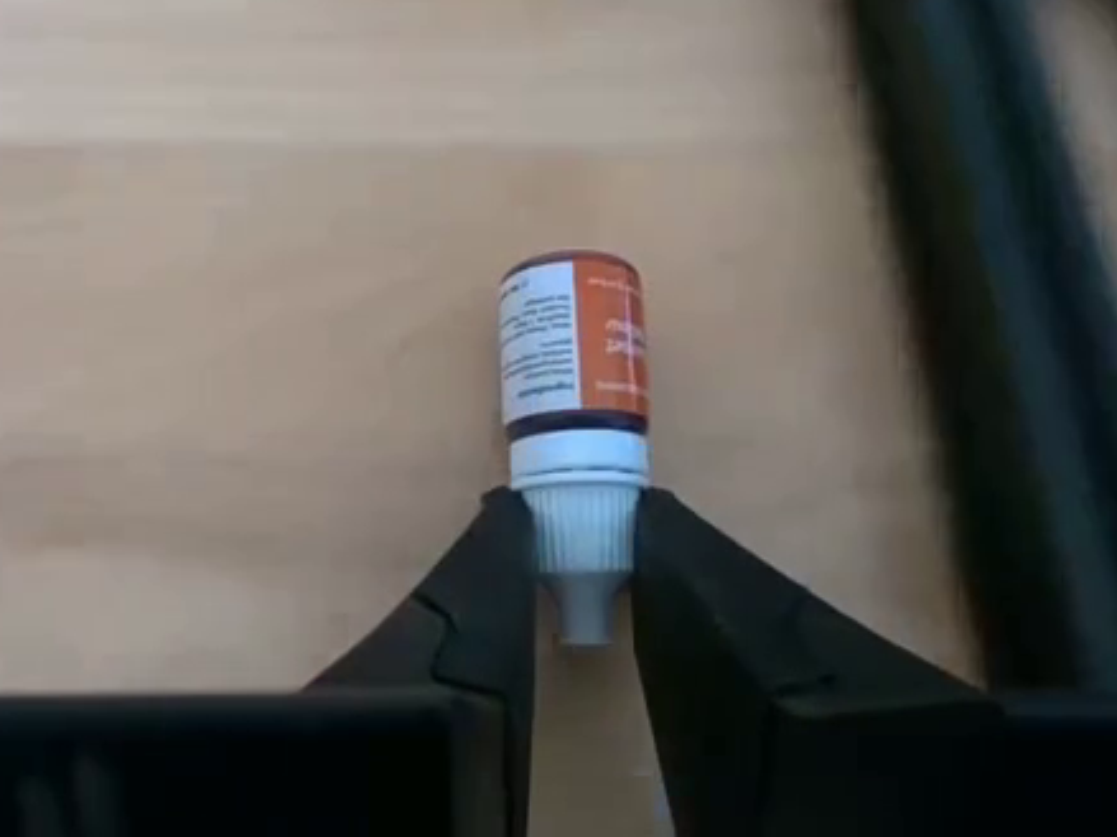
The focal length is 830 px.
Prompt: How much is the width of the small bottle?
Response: 1.7 centimeters

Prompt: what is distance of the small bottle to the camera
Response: 10.4 centimeters

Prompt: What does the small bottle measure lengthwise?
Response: 4.9 centimeters

